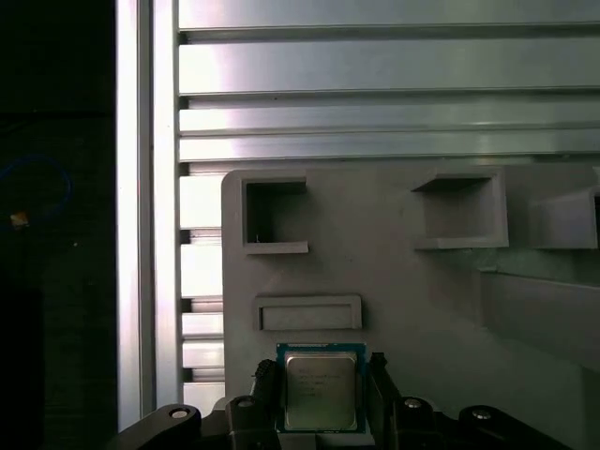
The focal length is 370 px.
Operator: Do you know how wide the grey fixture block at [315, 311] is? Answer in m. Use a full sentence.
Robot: The grey fixture block at [315, 311] has a width of 0.018 m.
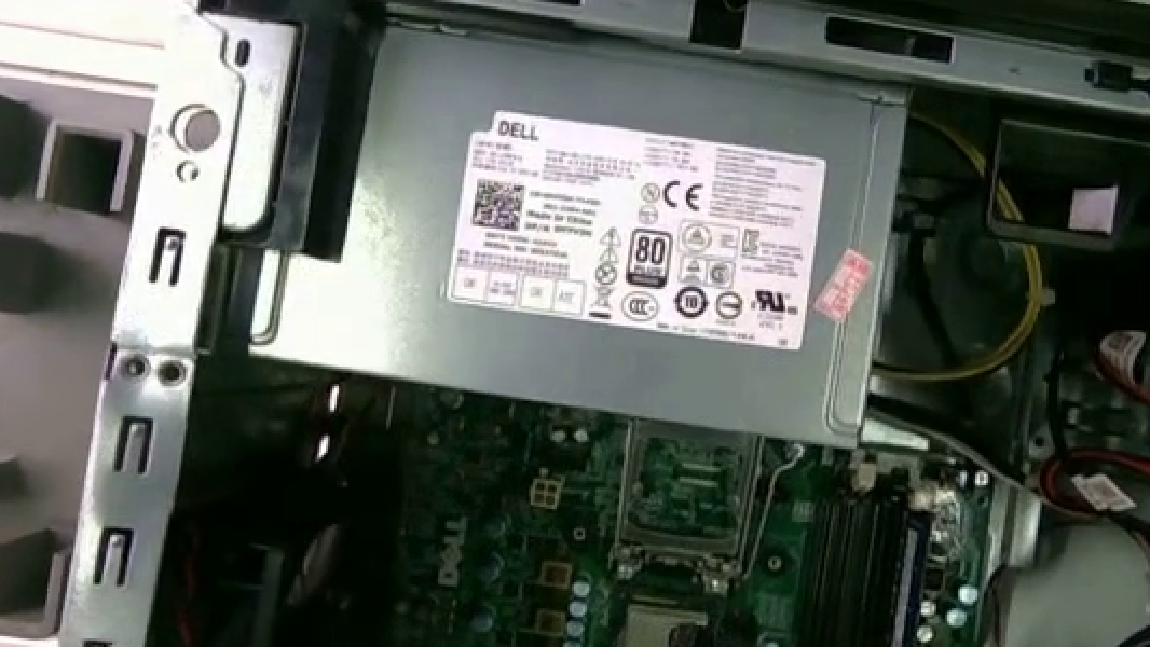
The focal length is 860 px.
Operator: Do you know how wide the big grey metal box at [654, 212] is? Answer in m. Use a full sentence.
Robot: The big grey metal box at [654, 212] has a width of 0.079 m.
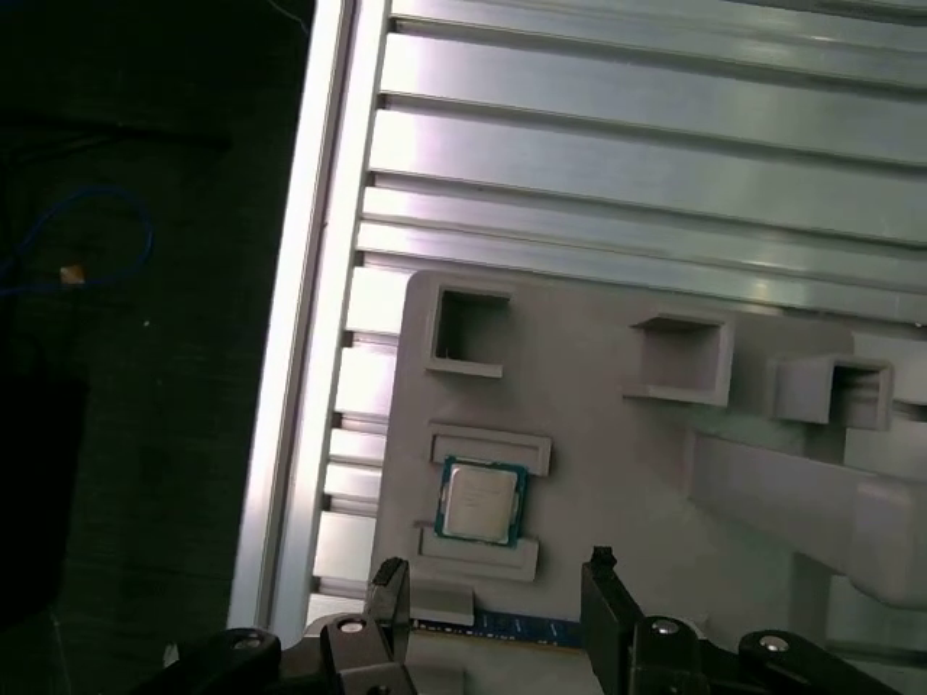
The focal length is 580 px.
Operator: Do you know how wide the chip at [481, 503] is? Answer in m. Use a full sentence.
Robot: The chip at [481, 503] has a width of 0.037 m.
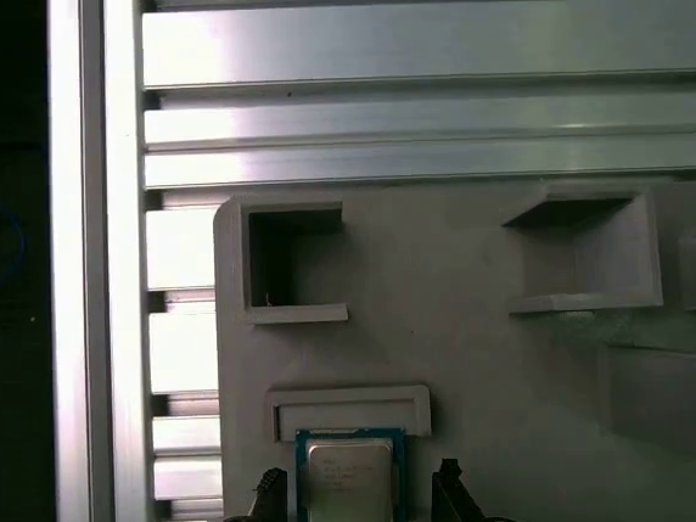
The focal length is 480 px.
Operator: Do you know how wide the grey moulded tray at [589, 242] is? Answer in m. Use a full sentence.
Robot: The grey moulded tray at [589, 242] has a width of 0.046 m.
